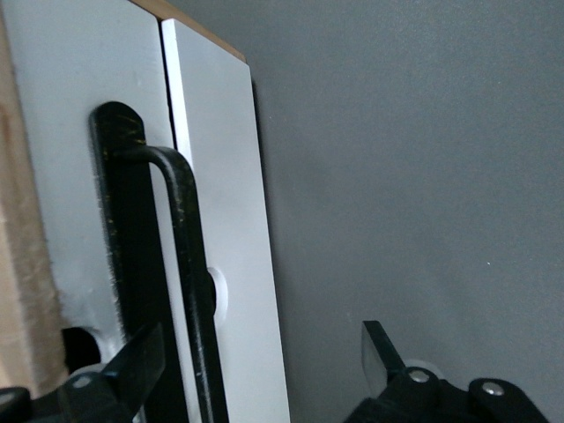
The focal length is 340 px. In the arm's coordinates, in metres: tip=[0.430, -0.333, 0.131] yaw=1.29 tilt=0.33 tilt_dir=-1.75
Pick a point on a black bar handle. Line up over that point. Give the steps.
Black bar handle: at (181, 264)
Going straight down, the gripper lands at: (325, 267)
Offset right in the image ≈ -0.028 m
Offset up in the image ≈ 0.043 m
Image right, in the arm's axes = (cos(yaw), sin(yaw)) = (cos(1.29), sin(1.29)) = (0.277, 0.961)
Image up, in the arm's axes = (-sin(yaw), cos(yaw)) = (-0.961, 0.277)
Move = offset right × image right + offset up × image up = -0.028 × (0.277, 0.961) + 0.043 × (-0.961, 0.277) = (-0.049, -0.015) m
New position = tip + move = (0.430, -0.333) + (-0.049, -0.015) = (0.381, -0.348) m
Length of the move = √((-0.049)² + (-0.015)²) = 0.051 m
Already lined up (within 0.02 m)? 0.051 ≥ 0.02, so no
